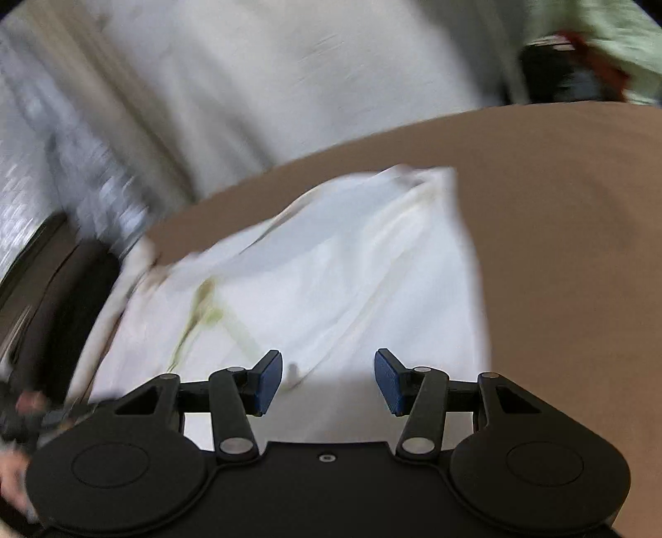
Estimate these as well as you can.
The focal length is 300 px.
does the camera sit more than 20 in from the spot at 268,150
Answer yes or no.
Yes.
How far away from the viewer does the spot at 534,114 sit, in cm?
It's 24.9 cm away.
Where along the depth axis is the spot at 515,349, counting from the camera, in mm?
The spot at 515,349 sits about 136 mm away.
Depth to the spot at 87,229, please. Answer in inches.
About 39.4 in.
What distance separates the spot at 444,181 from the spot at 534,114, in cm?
My estimate is 16.8 cm.
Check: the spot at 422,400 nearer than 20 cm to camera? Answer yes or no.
Yes.
